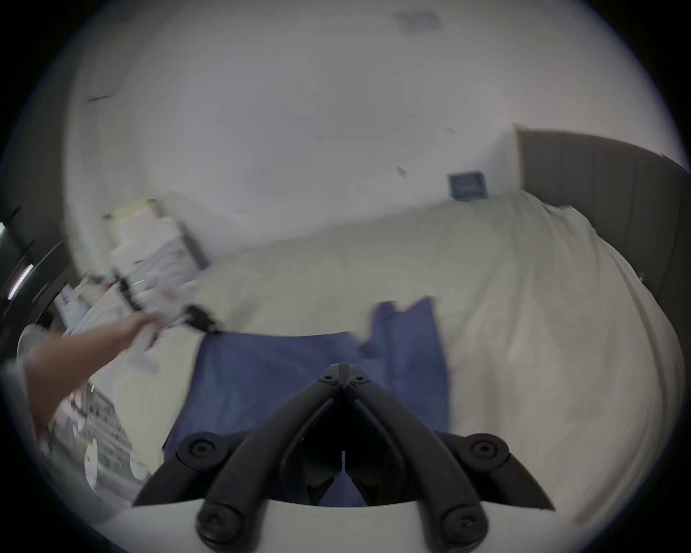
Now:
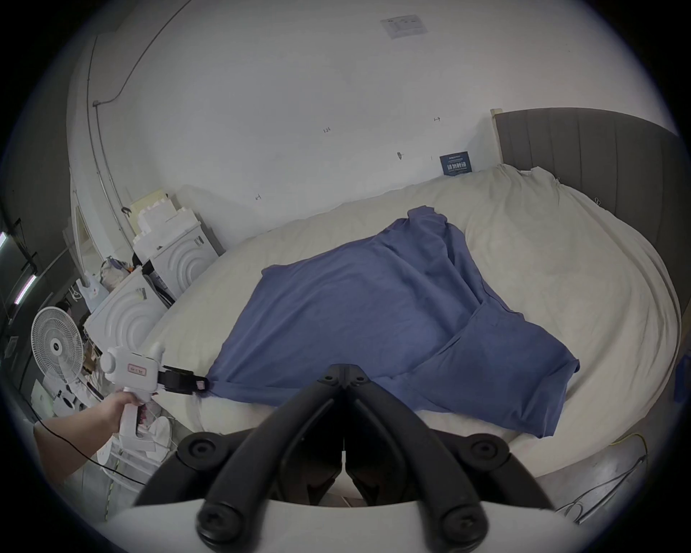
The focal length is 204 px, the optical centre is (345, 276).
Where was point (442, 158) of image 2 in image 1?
[450, 177]
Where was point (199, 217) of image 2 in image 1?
[183, 227]
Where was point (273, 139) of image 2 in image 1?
[257, 147]
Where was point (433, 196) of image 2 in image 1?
[438, 231]
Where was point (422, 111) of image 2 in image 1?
[432, 120]
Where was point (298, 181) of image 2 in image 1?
[283, 197]
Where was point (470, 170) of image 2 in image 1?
[484, 195]
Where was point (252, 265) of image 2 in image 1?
[220, 302]
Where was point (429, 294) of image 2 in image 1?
hidden
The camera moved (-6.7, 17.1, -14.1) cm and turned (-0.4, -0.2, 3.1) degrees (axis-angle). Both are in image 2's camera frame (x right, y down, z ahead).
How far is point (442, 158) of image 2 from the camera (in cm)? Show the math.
Match in image 1: (450, 177)
Lens distortion: too large to triangulate
Depth by eye ≈ 94.0 cm
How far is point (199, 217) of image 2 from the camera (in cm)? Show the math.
Match in image 1: (183, 227)
Lens distortion: too large to triangulate
Depth by eye ≈ 147.6 cm
